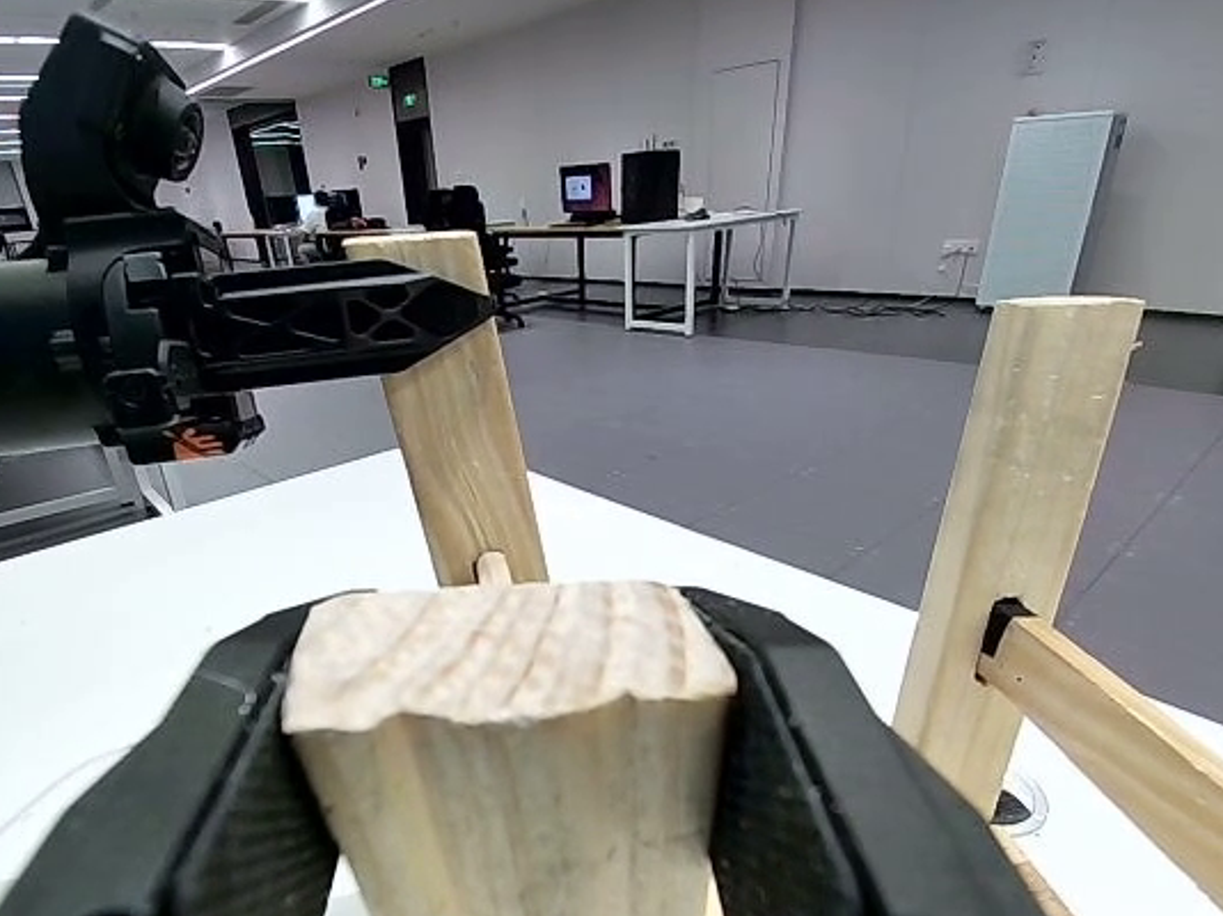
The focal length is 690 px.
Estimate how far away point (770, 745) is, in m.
0.063
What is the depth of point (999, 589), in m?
0.194
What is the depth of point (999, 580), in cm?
19.3
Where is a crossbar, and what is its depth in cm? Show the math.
Position in the image: (1118, 713)
Edges: (1119, 806), (1189, 734)
Apparent span = sqrt((1189 - 1119)^2 + (806 - 734)^2) = 100 px
Actual span: about 2.3 cm
Depth = focal length * actual span / apparent span = 690 * 2.3 / 100 = 15.9 cm
